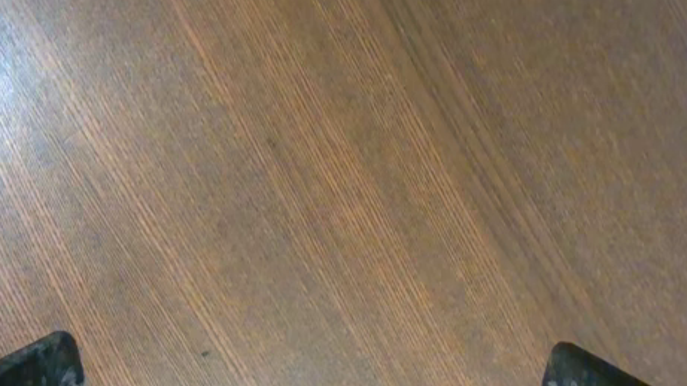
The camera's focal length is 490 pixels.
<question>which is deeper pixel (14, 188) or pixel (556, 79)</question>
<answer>Pixel (556, 79)</answer>
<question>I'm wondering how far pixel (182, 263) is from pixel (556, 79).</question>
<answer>248 millimeters</answer>
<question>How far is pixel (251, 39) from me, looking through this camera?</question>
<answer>275 millimeters</answer>
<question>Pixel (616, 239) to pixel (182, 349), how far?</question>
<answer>267 millimeters</answer>
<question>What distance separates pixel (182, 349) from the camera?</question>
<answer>267 millimeters</answer>
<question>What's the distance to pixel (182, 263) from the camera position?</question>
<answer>268 millimeters</answer>
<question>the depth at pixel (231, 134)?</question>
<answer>273 millimeters</answer>
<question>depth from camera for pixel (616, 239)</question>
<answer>303 millimeters</answer>
